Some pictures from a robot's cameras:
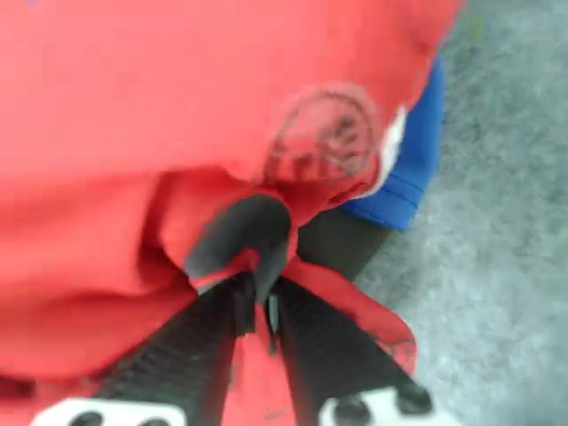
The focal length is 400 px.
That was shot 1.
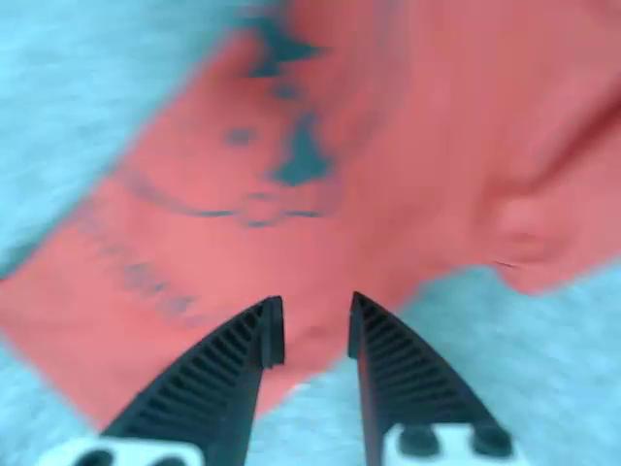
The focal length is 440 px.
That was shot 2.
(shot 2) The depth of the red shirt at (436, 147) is 195 mm.
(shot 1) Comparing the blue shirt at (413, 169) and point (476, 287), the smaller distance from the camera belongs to the blue shirt at (413, 169).
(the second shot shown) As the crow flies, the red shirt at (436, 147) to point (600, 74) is 72 mm.
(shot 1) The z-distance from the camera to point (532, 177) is 160 mm.
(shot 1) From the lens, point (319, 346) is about 93 mm away.
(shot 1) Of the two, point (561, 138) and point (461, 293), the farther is point (461, 293).
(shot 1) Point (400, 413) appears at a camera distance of 73 mm.
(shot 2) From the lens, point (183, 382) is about 94 mm away.
